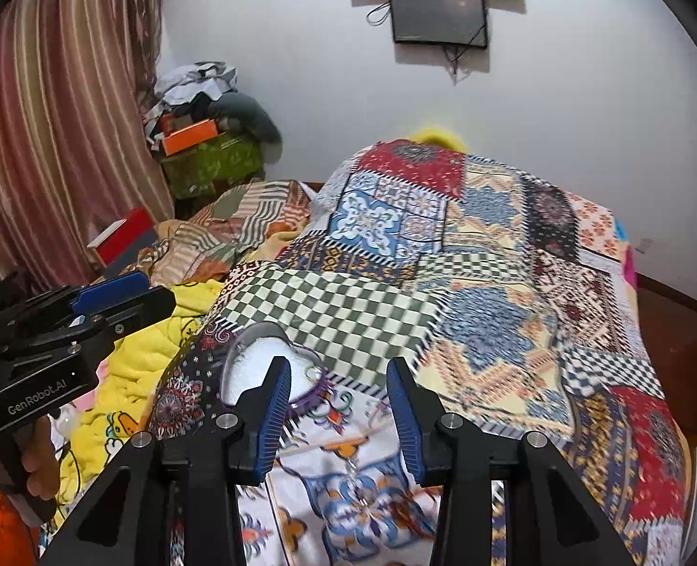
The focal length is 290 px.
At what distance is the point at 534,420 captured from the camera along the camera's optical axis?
0.645ft

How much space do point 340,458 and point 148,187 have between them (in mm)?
1755

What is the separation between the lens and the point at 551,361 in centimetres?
26.2

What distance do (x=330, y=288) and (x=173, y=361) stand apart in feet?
0.733

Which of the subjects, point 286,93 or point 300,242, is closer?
point 300,242

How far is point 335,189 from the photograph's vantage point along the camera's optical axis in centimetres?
59.1

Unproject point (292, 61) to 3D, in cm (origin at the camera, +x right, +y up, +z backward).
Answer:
(-26.6, 113.2, -115.1)

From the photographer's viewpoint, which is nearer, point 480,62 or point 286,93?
point 480,62

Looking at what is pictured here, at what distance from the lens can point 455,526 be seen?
1.62 inches

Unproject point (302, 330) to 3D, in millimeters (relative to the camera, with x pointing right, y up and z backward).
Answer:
(-50, -51, -312)

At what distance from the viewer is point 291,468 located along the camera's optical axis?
20.3 centimetres

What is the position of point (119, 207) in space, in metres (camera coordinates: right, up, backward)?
(-1.317, 0.457, -1.269)

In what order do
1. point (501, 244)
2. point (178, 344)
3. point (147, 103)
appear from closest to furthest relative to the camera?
point (178, 344)
point (501, 244)
point (147, 103)

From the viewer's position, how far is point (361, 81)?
113.6cm

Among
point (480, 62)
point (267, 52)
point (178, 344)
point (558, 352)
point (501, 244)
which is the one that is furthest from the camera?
point (267, 52)

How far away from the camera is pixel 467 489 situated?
51 mm

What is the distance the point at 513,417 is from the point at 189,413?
0.314m

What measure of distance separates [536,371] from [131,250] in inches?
47.34

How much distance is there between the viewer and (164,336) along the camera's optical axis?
394mm

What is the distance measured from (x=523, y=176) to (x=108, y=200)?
190.6cm

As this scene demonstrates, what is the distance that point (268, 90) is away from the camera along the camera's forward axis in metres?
1.309

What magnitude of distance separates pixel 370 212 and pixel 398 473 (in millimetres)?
443
